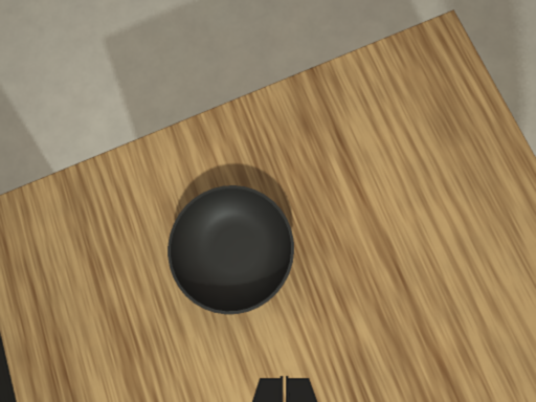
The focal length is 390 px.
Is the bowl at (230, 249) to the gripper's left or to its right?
Left for the bowl at (230, 249).

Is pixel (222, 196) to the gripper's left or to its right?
Left for pixel (222, 196).

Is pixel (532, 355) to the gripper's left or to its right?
Right for pixel (532, 355).

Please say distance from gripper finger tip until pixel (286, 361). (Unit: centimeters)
Close to 29.1 cm.

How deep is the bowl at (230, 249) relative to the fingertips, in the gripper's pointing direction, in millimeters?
Close to 289 mm.

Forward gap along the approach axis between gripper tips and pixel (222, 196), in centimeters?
Looks like 28.8 cm.

